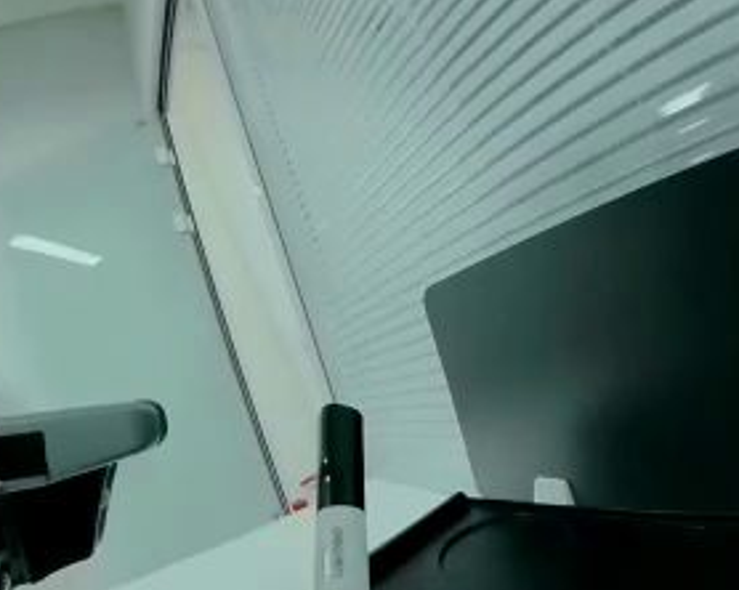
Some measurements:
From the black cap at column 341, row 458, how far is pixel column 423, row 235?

0.37 metres

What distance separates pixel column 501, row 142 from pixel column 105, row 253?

1.69 metres

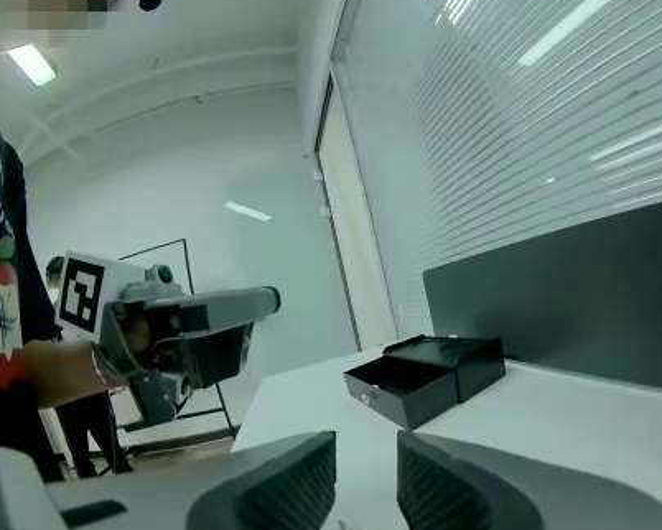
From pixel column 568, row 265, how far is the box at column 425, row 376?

0.32 metres

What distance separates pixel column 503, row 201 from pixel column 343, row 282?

1.65 metres

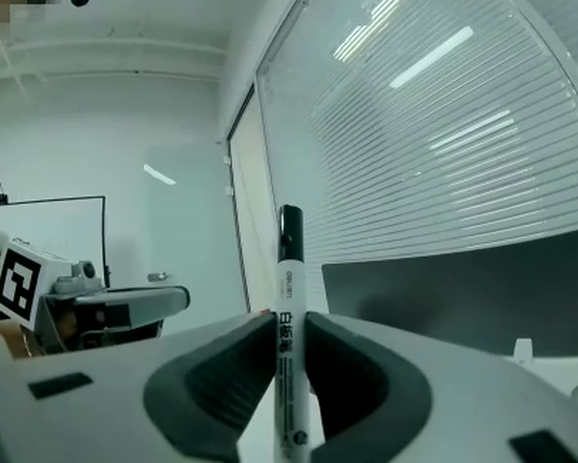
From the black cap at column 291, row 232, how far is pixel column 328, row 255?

0.75 metres

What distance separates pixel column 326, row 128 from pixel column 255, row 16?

1.43 metres

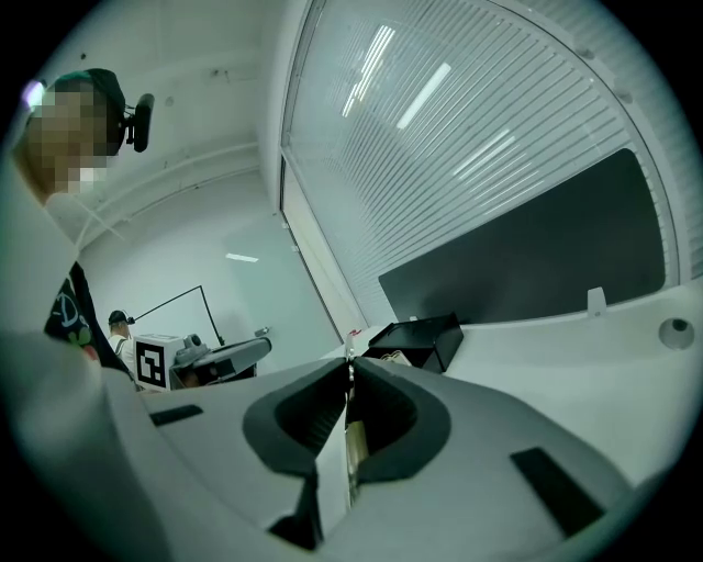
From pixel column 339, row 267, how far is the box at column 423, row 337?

0.77 metres

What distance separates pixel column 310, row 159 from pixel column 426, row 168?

0.81 metres

